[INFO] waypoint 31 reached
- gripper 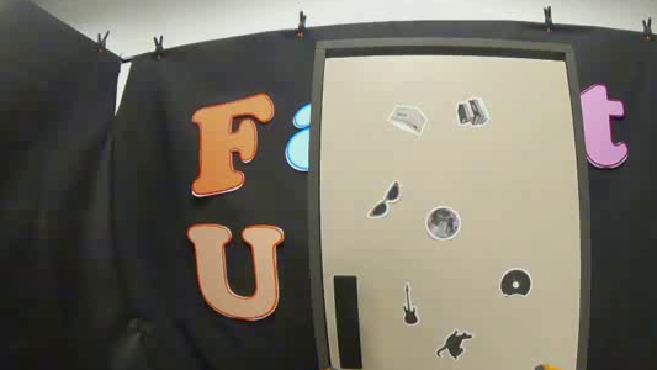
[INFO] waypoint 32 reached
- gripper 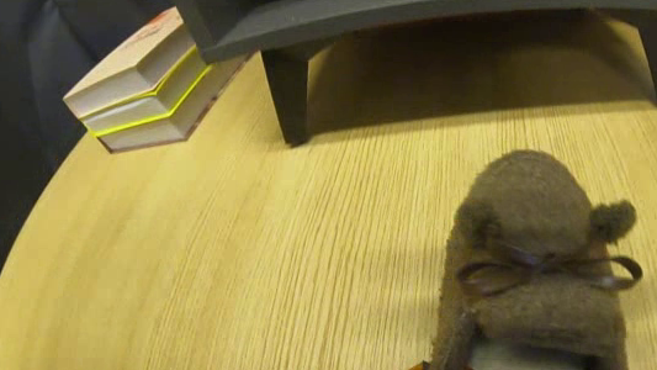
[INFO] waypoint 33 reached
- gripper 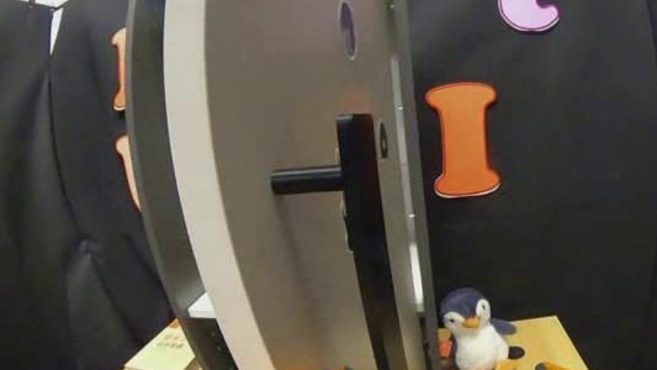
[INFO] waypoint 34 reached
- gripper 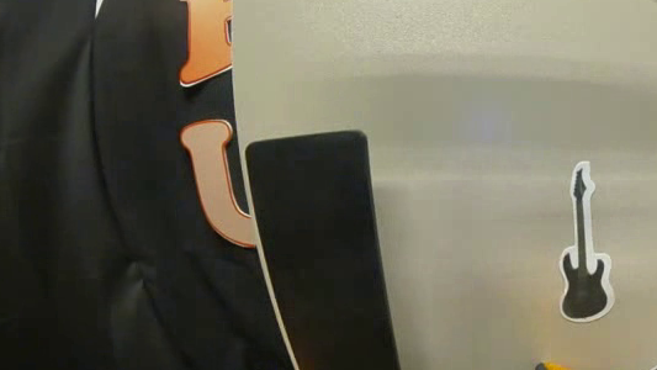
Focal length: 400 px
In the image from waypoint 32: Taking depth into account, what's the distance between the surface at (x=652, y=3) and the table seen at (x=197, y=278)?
384 mm.
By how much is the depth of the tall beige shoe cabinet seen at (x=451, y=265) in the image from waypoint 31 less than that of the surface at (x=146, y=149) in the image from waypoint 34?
539 mm.
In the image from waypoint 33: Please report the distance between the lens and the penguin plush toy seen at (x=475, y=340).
676 mm.
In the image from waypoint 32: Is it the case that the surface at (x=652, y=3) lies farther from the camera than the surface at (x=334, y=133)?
No.
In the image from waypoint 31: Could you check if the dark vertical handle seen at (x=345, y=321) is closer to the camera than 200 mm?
No.
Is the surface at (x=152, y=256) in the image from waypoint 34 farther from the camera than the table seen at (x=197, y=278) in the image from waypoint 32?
Yes.
